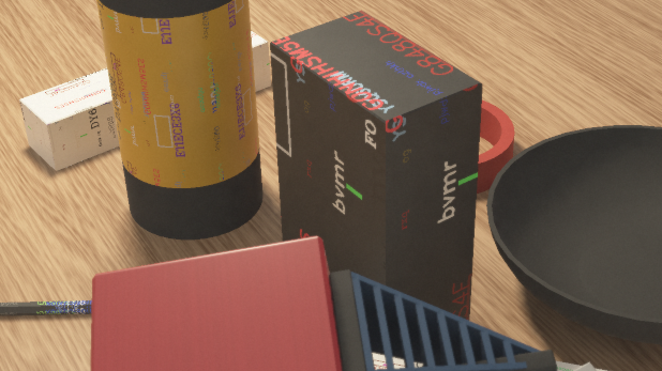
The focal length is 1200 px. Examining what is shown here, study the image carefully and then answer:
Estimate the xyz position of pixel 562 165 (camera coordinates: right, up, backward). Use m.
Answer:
(0.146, 0.013, -0.755)

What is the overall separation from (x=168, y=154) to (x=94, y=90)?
142mm

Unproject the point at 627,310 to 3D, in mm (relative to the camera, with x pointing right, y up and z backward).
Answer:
(169, -71, -683)

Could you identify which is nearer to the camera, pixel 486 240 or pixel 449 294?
pixel 449 294

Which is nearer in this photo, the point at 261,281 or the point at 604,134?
the point at 261,281

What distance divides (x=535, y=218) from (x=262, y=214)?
17.4 centimetres

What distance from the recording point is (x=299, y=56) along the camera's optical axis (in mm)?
601

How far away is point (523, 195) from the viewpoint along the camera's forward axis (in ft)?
2.42

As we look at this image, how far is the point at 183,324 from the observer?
29.6 cm

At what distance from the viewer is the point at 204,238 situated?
0.76 m

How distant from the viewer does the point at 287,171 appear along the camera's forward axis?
651 millimetres

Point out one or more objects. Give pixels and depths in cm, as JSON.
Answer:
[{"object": "box", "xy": [379, 156], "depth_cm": 56.3}, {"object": "bowl", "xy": [652, 232], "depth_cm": 74.1}]

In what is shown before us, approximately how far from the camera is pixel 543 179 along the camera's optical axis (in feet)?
2.46

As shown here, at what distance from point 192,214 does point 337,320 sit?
0.45m

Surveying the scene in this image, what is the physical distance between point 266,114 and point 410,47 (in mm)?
284

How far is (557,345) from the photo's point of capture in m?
0.67

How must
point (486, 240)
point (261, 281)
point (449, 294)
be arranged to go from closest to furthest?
1. point (261, 281)
2. point (449, 294)
3. point (486, 240)

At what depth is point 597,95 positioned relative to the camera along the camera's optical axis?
2.902 feet
